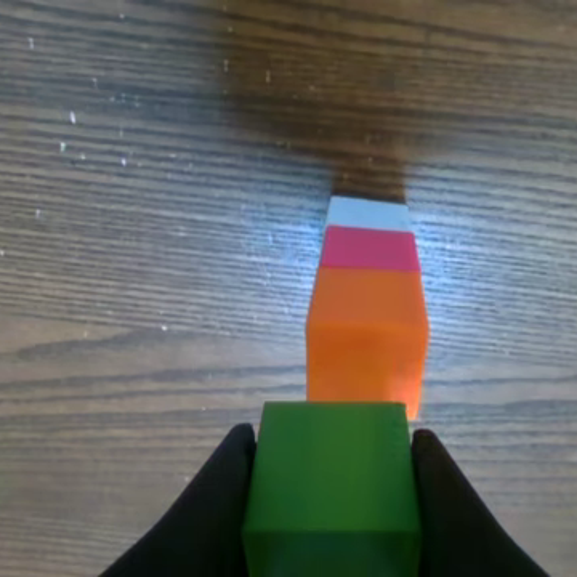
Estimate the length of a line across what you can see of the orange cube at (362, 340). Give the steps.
True size ~ 2.6 cm
Endpoints: (307, 336), (427, 346)
Size in the image = sqrt((427 - 307)**2 + (346 - 336)**2) = 120 px
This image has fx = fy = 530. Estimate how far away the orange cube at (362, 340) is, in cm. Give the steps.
Depth = focal length * true size / size in the image = 530 * 2.6 / 120 = 11.5 cm
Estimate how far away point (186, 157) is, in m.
0.172
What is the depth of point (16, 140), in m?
0.172
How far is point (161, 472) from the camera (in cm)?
24.1
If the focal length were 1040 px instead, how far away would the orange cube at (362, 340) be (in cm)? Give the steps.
Depth = focal length * true size / size in the image = 1040 * 2.6 / 120 = 22.5 cm
